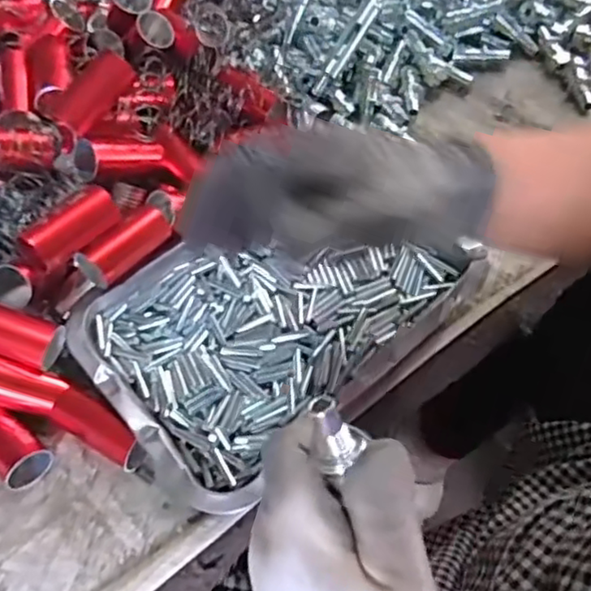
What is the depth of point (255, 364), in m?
0.421
